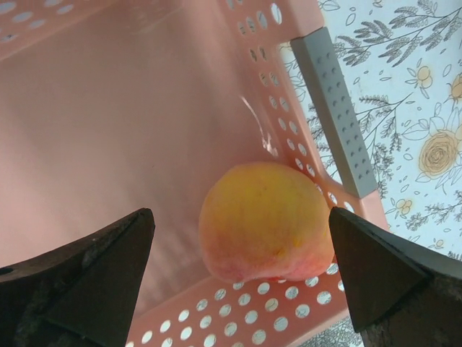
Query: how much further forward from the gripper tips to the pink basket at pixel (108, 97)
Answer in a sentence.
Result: Looking down the gripper's axis, the fingertips are behind the pink basket at pixel (108, 97) by 7 centimetres.
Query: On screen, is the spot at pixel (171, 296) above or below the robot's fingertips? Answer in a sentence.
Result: The spot at pixel (171, 296) appears below the robot's fingertips in the photo.
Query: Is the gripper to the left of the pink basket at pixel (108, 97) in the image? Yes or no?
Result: no
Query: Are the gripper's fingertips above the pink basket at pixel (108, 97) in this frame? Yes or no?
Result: No.
